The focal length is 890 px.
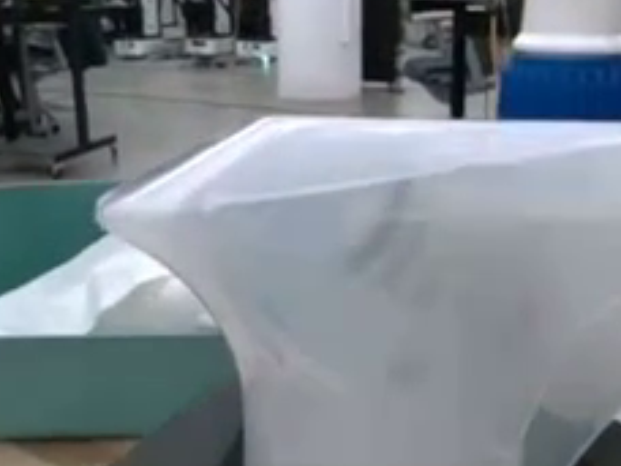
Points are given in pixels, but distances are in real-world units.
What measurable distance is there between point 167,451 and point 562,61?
0.151 meters

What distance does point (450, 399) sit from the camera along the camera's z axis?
0.084 m

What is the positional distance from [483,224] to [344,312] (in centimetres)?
1.5

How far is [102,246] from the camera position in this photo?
0.622 meters

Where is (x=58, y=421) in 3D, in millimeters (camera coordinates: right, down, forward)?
(-149, 111, 518)

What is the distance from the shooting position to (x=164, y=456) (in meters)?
0.080

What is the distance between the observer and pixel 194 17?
20.533 feet

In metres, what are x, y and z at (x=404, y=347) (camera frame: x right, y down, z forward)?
(0.009, 0.011, 0.083)

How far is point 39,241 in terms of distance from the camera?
0.649m

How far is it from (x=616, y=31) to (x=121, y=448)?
1.322 feet

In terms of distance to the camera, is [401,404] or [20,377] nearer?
[401,404]

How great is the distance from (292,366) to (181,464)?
14 millimetres

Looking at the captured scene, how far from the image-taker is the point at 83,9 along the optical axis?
195.68 inches

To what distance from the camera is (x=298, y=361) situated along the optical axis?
85mm

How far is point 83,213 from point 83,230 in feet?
0.040

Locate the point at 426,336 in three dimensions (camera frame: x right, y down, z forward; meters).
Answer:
(0.011, 0.010, 0.083)

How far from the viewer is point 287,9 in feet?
19.133

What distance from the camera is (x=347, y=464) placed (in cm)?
8.6
